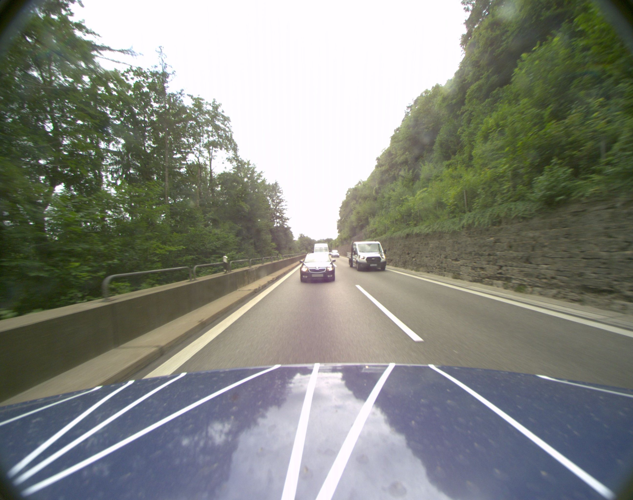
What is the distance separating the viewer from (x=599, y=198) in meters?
5.31

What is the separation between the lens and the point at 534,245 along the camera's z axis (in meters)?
6.69

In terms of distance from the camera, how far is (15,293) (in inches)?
260

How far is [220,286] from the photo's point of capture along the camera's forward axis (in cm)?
712

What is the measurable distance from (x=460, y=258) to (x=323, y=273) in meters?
6.55

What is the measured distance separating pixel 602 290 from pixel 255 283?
1108 centimetres

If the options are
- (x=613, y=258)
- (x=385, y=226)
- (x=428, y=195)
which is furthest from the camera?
(x=385, y=226)

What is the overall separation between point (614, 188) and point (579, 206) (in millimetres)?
721

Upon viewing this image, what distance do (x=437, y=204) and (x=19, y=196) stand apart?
17378 mm

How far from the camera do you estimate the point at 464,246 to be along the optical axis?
9.94m

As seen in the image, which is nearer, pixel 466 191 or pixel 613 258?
pixel 613 258

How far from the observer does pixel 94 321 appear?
10.3ft

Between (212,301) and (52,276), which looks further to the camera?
(52,276)

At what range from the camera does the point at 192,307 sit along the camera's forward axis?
18.1 feet

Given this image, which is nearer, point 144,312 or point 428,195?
point 144,312

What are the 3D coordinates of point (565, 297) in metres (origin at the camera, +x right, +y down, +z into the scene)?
(6.18, 1.12, 5.56)

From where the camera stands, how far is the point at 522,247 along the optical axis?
7080 millimetres

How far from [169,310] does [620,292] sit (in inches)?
369

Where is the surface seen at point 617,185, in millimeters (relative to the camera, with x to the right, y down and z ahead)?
(6821, -1525, 5060)

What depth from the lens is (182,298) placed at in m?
5.13

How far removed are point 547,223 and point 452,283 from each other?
13.4 ft

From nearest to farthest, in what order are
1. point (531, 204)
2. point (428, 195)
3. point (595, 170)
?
1. point (595, 170)
2. point (531, 204)
3. point (428, 195)

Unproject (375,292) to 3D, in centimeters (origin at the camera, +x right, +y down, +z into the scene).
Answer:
(221, 153, 854)
